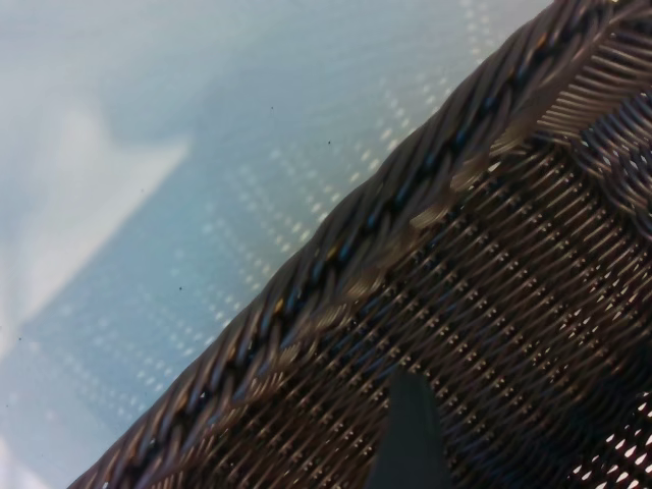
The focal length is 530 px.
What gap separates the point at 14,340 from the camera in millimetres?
161
